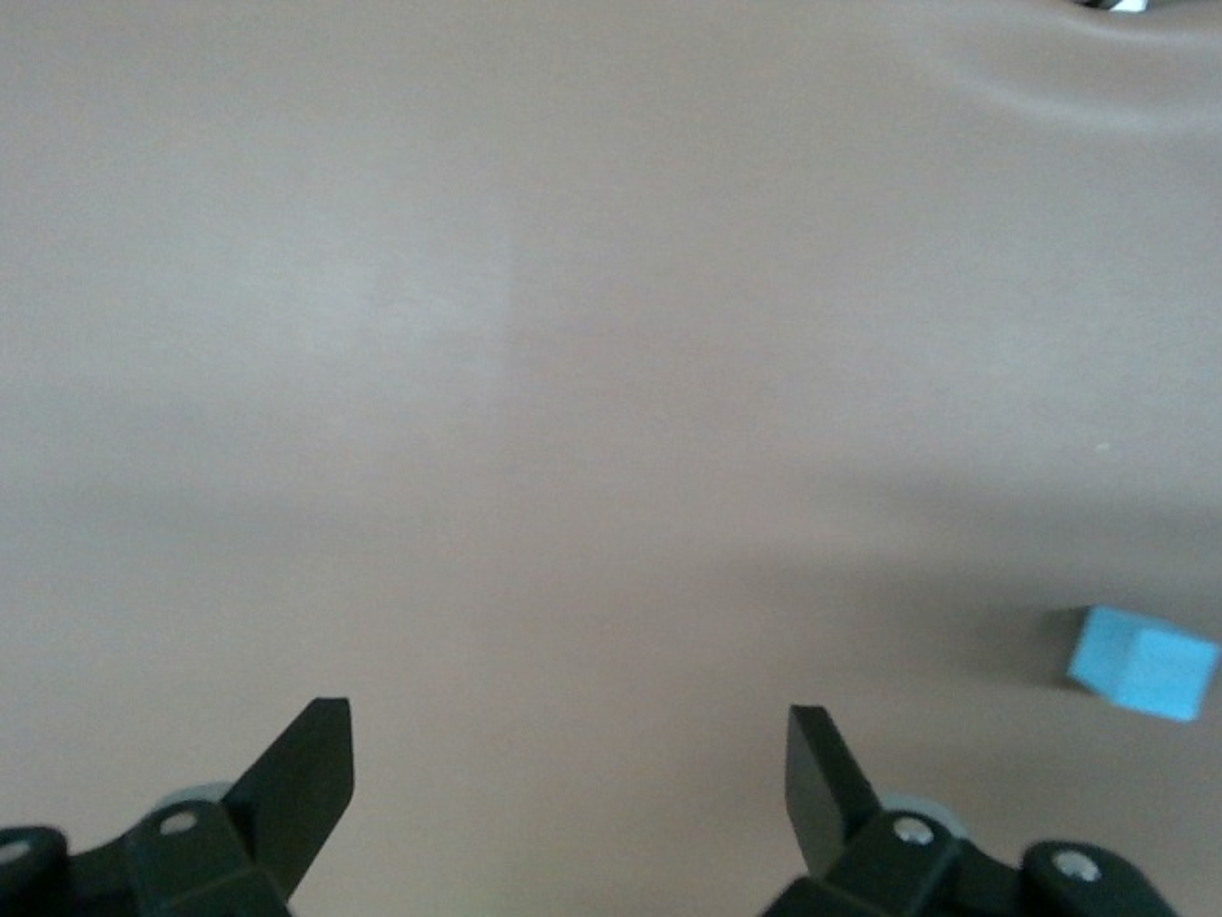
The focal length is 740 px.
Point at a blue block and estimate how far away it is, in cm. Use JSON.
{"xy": [1144, 660], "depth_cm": 55.5}
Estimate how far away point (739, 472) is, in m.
0.60
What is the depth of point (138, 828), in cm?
10.2
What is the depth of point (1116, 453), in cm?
58.7
